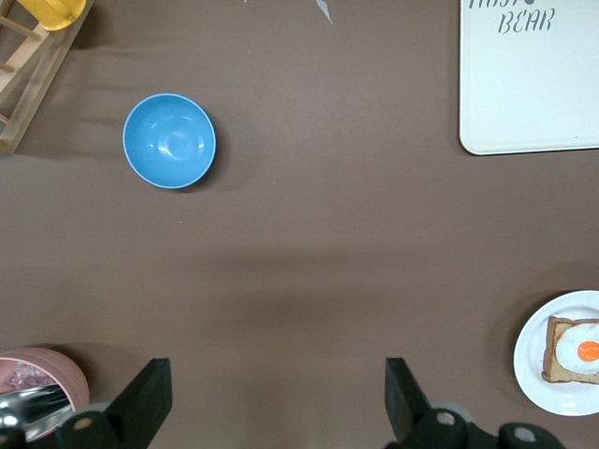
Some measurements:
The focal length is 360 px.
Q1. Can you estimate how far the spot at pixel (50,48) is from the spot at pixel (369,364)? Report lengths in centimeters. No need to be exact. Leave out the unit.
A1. 70

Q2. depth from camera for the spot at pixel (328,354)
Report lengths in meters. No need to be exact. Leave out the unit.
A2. 0.62

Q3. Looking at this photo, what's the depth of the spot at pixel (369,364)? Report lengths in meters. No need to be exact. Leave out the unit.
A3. 0.63

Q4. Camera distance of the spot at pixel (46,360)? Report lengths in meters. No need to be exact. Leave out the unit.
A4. 0.56

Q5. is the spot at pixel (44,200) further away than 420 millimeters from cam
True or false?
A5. true

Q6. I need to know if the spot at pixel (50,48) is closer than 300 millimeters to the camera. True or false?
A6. false

